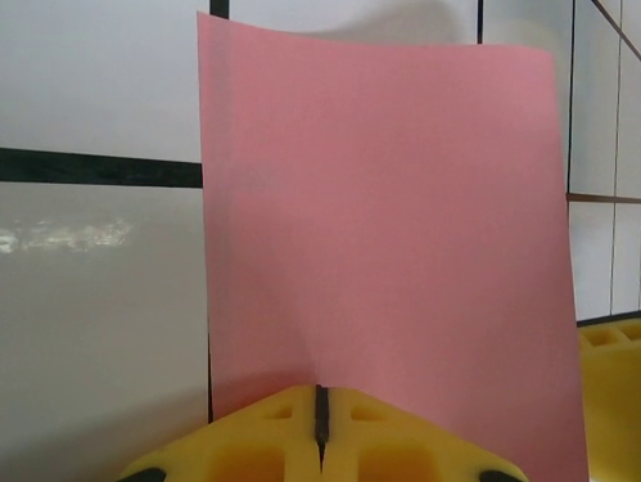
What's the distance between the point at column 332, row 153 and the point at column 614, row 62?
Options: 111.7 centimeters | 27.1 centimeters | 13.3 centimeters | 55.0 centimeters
27.1 centimeters
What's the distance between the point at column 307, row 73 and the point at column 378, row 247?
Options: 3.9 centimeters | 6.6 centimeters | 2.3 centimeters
3.9 centimeters
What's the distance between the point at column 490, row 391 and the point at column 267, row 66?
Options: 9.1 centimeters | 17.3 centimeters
9.1 centimeters
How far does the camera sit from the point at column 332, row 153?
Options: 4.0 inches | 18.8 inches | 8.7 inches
4.0 inches
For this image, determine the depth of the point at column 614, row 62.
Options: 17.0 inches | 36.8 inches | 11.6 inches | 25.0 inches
11.6 inches
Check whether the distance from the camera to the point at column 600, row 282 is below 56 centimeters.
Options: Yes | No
Yes
